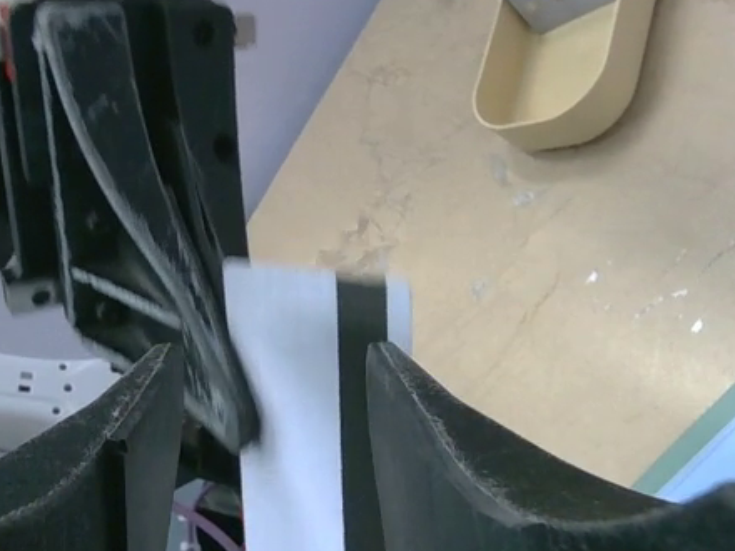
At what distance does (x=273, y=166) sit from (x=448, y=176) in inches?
11.98

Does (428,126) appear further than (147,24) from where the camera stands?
Yes

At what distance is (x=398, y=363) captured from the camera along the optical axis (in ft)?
0.42

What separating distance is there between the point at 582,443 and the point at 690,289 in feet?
0.33

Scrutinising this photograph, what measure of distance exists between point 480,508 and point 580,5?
1.693ft

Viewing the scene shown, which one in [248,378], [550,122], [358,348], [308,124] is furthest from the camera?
[308,124]

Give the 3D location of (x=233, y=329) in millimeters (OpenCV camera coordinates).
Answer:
(-35, 14, 183)

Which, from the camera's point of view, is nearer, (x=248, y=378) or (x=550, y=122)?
(x=248, y=378)

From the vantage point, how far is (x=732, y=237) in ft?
1.32

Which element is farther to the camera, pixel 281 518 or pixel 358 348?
pixel 281 518

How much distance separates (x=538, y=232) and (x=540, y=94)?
108 mm

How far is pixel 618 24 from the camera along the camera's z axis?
1.491 ft

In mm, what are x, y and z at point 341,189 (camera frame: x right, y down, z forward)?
(-27, -80, 680)

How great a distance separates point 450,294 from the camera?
531mm

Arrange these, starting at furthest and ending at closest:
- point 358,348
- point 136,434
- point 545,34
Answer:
1. point 545,34
2. point 358,348
3. point 136,434

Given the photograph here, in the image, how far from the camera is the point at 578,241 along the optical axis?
0.47m

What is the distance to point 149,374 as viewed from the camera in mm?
117

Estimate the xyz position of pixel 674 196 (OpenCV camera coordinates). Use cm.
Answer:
(17.2, -4.5, 43.4)

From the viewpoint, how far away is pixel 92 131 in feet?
0.60

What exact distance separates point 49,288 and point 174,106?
0.241ft

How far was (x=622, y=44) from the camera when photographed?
0.46m

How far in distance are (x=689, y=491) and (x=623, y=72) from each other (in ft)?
0.81

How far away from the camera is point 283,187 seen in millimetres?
758
